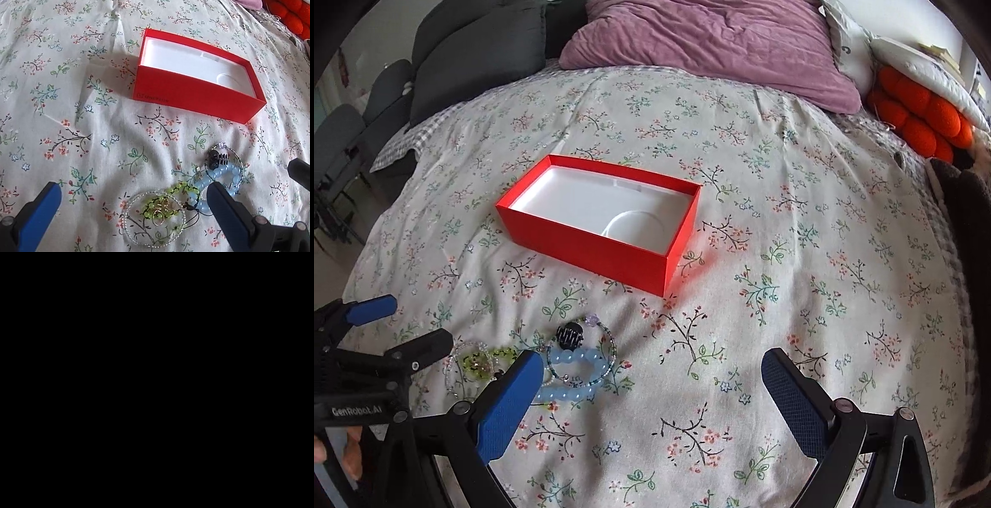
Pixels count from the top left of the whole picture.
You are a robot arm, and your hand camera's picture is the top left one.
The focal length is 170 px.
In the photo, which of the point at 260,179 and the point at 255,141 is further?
the point at 255,141

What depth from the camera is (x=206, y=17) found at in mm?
362

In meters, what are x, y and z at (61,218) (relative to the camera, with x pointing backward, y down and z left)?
(-0.135, 0.092, 0.091)

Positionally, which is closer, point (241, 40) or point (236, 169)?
point (236, 169)

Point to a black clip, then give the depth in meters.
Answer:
(217, 159), 0.206 meters

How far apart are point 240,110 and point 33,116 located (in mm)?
270

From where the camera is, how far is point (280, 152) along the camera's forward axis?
0.237 metres

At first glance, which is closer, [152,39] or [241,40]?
[152,39]

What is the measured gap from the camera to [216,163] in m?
0.204

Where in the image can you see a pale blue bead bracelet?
(218, 179)

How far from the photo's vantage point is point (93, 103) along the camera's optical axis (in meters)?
0.199

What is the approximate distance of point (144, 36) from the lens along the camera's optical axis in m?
0.211

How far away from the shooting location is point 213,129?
0.736ft

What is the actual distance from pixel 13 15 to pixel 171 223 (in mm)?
558

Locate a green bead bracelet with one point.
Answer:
(168, 202)

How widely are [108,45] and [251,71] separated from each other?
233 millimetres

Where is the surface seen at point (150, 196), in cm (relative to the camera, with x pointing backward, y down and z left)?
(-16.9, 7.3, 0.3)

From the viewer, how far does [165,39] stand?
9.13 inches

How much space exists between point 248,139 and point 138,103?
0.168 meters

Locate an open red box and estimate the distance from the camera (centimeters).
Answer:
[199, 84], 18.9 centimeters

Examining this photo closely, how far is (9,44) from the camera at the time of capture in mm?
244
